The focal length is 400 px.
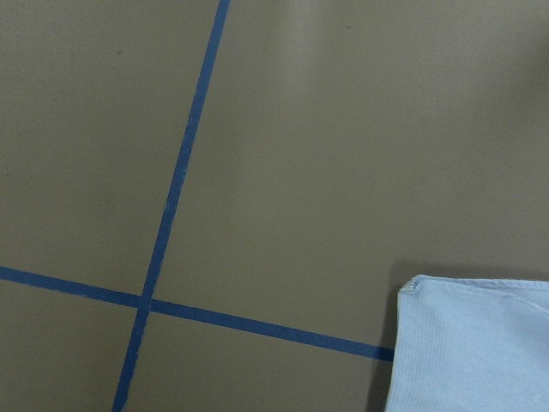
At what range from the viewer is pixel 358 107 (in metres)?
0.360

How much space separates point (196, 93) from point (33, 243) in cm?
18.7

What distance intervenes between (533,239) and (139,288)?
338 mm

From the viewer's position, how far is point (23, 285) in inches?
12.71

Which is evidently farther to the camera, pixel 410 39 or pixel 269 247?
pixel 410 39

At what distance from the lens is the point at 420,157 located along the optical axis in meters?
0.354

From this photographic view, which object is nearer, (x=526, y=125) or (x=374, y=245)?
(x=374, y=245)

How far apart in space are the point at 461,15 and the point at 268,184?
248mm

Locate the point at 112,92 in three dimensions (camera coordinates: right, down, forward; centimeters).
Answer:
(-14.4, -10.3, 35.4)

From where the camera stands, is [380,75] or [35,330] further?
[380,75]

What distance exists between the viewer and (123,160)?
344 mm

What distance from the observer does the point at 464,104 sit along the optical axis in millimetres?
364

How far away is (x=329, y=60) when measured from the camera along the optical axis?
36.7 centimetres

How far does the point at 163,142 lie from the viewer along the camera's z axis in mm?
348

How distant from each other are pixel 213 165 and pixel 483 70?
0.869ft

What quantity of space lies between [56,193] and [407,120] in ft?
1.025

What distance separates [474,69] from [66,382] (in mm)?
443

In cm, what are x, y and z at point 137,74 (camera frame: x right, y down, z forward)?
(-12.3, -12.0, 35.7)

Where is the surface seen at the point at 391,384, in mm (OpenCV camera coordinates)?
(94, 141, 321)

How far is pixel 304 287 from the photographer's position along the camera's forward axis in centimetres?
33.1

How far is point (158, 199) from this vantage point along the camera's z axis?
0.339 m
